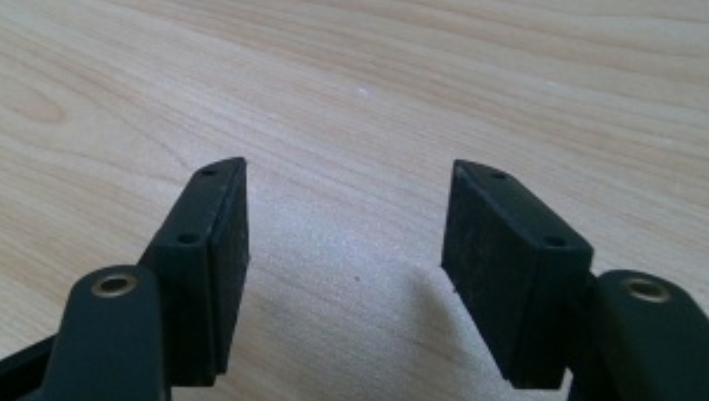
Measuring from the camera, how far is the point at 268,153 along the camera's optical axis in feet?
0.447

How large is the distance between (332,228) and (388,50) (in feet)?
0.213

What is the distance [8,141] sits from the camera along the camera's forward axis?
0.438 feet

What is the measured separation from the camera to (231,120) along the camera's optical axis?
14.1cm

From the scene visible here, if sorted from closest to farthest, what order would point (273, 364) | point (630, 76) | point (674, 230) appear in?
point (273, 364), point (674, 230), point (630, 76)

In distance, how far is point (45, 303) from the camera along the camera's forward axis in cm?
11.1

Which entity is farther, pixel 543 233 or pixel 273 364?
pixel 273 364

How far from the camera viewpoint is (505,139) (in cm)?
14.3

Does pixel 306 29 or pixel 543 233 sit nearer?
pixel 543 233

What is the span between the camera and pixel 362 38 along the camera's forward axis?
0.161 metres

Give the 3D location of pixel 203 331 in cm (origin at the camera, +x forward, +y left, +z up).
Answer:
(7.2, 2.2, -1.9)

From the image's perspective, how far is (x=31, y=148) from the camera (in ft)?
0.435

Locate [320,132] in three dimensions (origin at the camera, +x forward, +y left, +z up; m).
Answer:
(0.141, 0.010, 0.019)

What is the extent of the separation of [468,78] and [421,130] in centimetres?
2.5

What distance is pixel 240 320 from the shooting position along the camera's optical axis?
113 millimetres

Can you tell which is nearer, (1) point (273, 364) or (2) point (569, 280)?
(2) point (569, 280)

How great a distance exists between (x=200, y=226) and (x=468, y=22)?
0.127 m

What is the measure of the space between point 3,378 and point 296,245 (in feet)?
0.233

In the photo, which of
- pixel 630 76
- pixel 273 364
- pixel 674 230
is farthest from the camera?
pixel 630 76

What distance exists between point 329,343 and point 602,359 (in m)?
0.059

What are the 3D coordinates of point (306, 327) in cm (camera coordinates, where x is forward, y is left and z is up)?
(11.3, 1.1, -2.8)

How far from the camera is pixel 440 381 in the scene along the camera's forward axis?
0.109 meters

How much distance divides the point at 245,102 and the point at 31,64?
0.231ft
